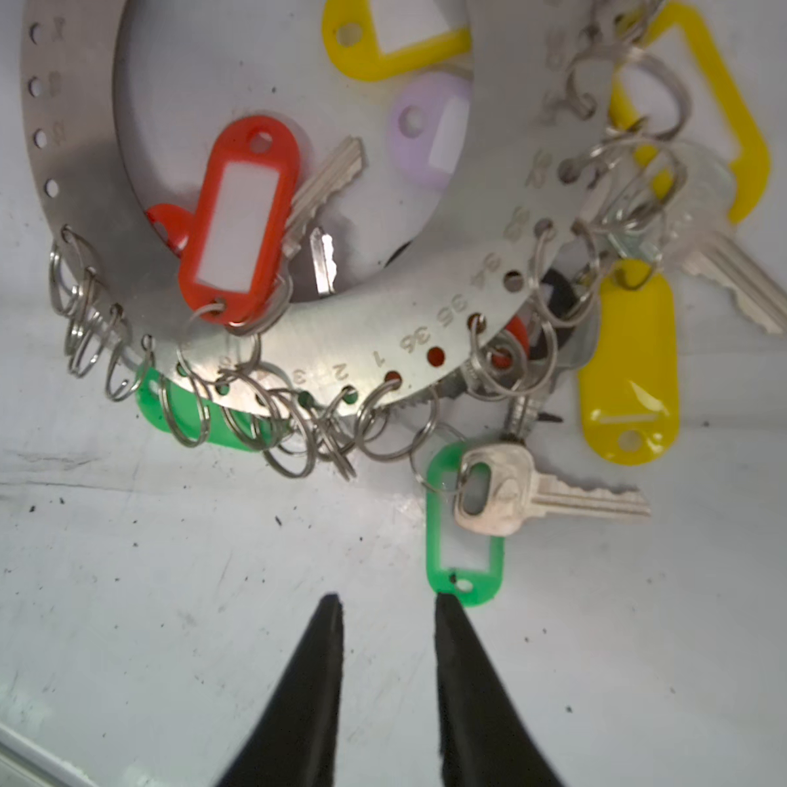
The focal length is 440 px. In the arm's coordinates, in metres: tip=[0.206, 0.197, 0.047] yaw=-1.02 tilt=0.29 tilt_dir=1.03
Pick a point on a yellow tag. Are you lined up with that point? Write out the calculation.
Yellow tag: pixel (631, 400)
Where the gripper would land: (396, 524)
Offset right in the picture ≈ 0.060 m
Offset up in the picture ≈ 0.040 m
Picture right, in the arm's axes = (cos(yaw), sin(yaw)) = (cos(-1.02), sin(-1.02)) = (0.523, -0.852)
Picture up, in the arm's axes = (-sin(yaw), cos(yaw)) = (0.852, 0.523)
Move = offset right · picture right + offset up · picture up = 0.060 · (0.523, -0.852) + 0.040 · (0.852, 0.523) = (0.065, -0.030) m
Target = tip + move = (0.206, 0.197) + (0.065, -0.030) = (0.271, 0.167) m
Distance to move = √(0.065² + (-0.030)²) = 0.072 m
Lined up (within 0.02 m)? 0.072 ≥ 0.02, so no
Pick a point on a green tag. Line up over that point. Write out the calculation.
Green tag: pixel (473, 585)
Where the gripper would land: (396, 524)
Offset right in the picture ≈ 0.023 m
Offset up in the picture ≈ -0.018 m
Picture right, in the arm's axes = (cos(yaw), sin(yaw)) = (cos(-1.02), sin(-1.02)) = (0.523, -0.852)
Picture up, in the arm's axes = (-sin(yaw), cos(yaw)) = (0.852, 0.523)
Move = offset right · picture right + offset up · picture up = 0.023 · (0.523, -0.852) + (-0.018) · (0.852, 0.523) = (-0.003, -0.029) m
Target = tip + move = (0.206, 0.197) + (-0.003, -0.029) = (0.203, 0.168) m
Distance to move = √((-0.003)² + (-0.029)²) = 0.029 m
Lined up before moving (within 0.02 m)? 0.029 ≥ 0.02, so no
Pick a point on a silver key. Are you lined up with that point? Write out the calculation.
Silver key: pixel (338, 170)
Where the gripper would land: (396, 524)
Offset right in the picture ≈ -0.015 m
Offset up in the picture ≈ 0.092 m
Picture right, in the arm's axes = (cos(yaw), sin(yaw)) = (cos(-1.02), sin(-1.02)) = (0.523, -0.852)
Picture up, in the arm's axes = (-sin(yaw), cos(yaw)) = (0.852, 0.523)
Move = offset right · picture right + offset up · picture up = -0.015 · (0.523, -0.852) + 0.092 · (0.852, 0.523) = (0.071, 0.061) m
Target = tip + move = (0.206, 0.197) + (0.071, 0.061) = (0.277, 0.258) m
Distance to move = √(0.071² + 0.061²) = 0.094 m
Lined up (within 0.02 m)? 0.094 ≥ 0.02, so no
